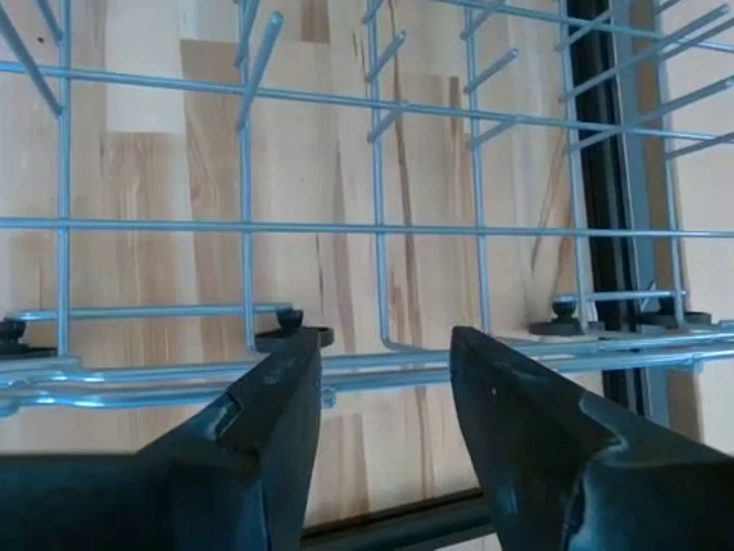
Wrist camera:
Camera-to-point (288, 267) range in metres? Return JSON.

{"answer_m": 0.282}

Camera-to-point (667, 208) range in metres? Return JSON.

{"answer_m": 0.385}

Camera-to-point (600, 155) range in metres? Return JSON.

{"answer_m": 0.365}

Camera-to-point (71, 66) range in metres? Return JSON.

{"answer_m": 0.243}

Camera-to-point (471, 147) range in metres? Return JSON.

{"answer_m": 0.332}

